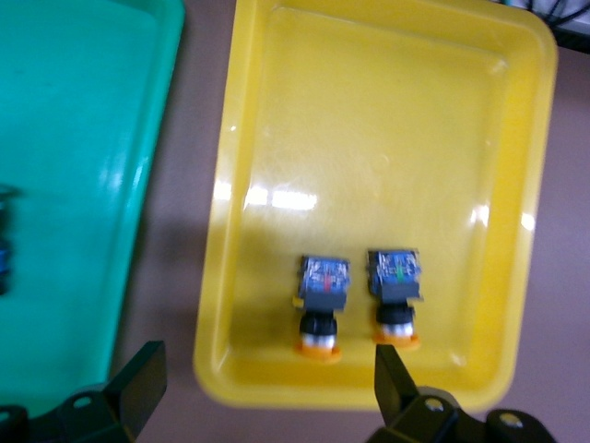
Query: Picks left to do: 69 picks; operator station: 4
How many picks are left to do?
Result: There are 69 picks left to do.
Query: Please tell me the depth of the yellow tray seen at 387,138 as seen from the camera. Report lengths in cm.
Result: 30.3 cm
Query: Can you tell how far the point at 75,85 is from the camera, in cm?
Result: 25.9 cm
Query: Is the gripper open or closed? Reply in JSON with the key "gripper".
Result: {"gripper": "open"}
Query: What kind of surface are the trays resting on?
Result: a plain greyish-purple surface
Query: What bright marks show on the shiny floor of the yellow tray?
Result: white glare from reflected light
